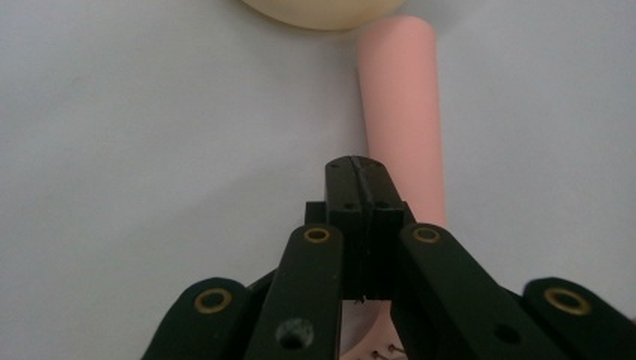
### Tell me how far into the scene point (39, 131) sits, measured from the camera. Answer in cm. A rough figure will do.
About 11cm

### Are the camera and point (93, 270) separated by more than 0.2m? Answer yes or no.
No

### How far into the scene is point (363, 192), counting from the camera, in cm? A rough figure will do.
About 9cm

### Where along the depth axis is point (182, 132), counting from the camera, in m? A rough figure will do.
About 0.12m

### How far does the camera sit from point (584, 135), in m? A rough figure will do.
About 0.16m

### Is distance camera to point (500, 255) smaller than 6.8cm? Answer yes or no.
No

